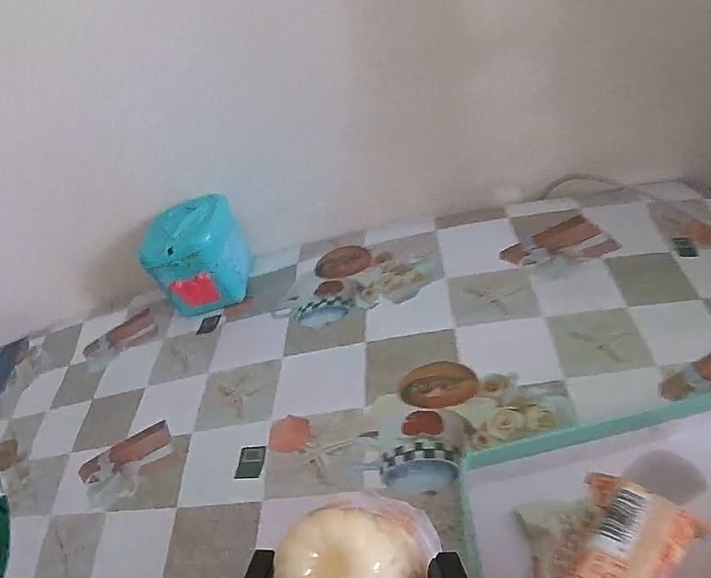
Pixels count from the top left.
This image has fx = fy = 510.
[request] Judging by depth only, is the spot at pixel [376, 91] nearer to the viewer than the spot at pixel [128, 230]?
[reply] yes
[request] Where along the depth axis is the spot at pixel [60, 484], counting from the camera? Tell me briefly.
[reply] 0.355 metres.
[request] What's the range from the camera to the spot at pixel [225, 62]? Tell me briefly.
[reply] Roughly 0.406 metres.
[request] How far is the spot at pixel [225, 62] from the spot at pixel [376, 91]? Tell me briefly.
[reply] Around 0.132 metres.
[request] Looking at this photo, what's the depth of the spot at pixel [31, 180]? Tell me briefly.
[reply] 0.461 metres.
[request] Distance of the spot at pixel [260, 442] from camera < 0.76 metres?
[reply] yes
